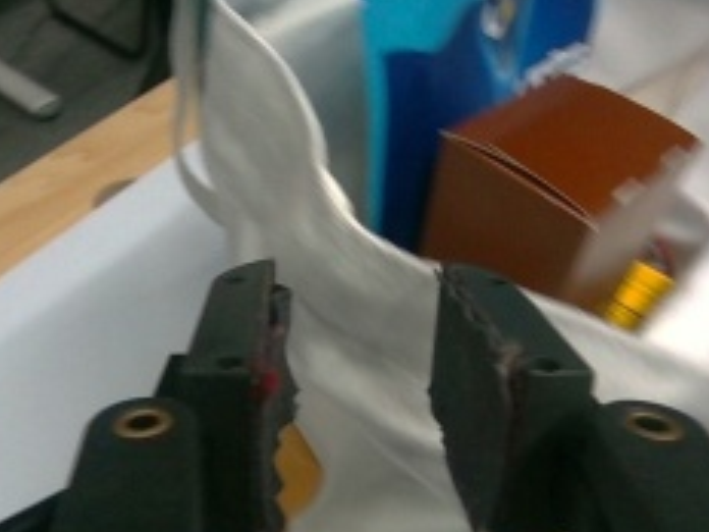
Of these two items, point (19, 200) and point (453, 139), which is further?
point (19, 200)

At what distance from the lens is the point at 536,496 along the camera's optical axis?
80mm

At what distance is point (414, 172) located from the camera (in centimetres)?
20.7

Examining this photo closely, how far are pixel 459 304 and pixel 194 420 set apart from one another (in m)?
0.043

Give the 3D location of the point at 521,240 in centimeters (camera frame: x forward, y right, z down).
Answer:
(19.5, 4.7, -0.7)

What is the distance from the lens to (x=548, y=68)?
0.276 meters

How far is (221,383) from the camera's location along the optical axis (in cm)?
7.4

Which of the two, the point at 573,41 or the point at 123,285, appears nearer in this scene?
the point at 573,41

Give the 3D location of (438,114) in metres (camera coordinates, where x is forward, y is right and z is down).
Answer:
(0.204, 0.025, -0.045)

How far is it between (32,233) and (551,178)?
355 millimetres

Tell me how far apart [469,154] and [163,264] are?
0.247 metres

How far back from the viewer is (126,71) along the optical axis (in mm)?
1651

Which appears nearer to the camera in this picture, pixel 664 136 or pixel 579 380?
pixel 579 380

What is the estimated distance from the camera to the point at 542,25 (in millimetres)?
268

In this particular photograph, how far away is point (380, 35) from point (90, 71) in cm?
166.9

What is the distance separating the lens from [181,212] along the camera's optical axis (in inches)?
16.58

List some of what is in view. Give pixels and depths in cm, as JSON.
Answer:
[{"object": "box", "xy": [548, 172], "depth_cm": 19.0}]

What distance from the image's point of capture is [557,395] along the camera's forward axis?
0.077 m
